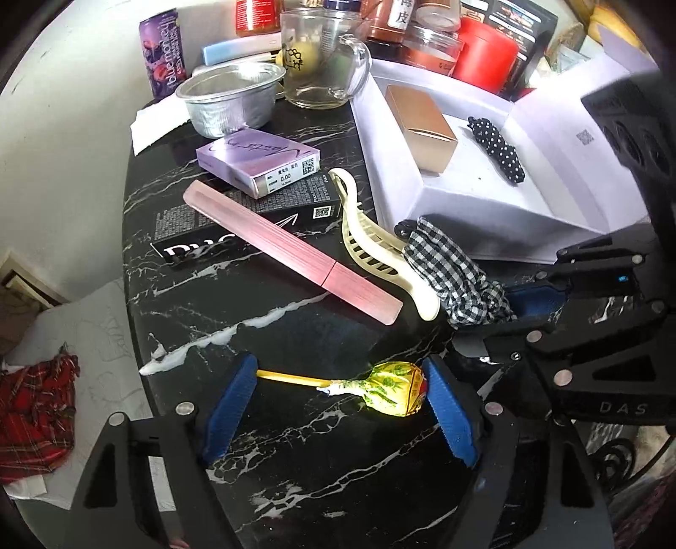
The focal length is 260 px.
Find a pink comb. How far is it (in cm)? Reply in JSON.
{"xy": [280, 245], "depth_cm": 12.3}
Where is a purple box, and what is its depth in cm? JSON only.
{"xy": [259, 162], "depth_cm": 13.3}
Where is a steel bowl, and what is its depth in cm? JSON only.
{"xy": [226, 99], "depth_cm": 14.2}
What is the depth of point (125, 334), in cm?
36.3
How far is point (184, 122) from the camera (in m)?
0.191
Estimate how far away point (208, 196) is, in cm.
12.1
